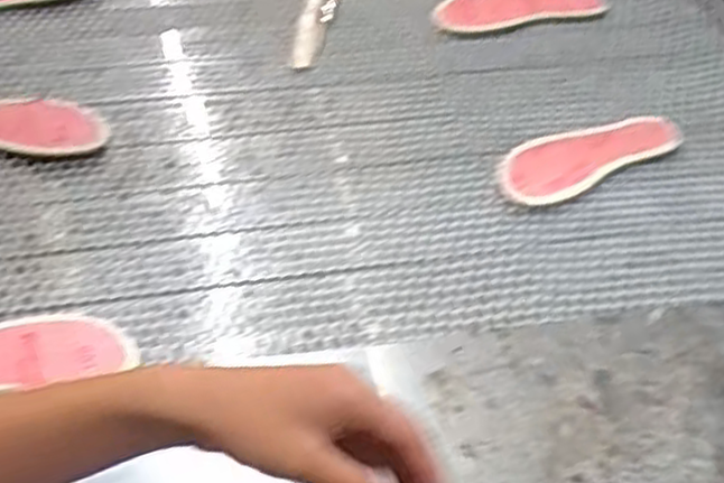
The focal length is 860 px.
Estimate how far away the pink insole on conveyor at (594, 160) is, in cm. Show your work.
Edge pixels: (498, 183), (682, 137)
Physical size ≈ 20.3 cm
Size in the image = sqrt((682 - 498)^2 + (183 - 137)^2) = 190 px
Depth = focal length * physical size / size in the image = 860 * 20.3 / 190 = 91.9 cm
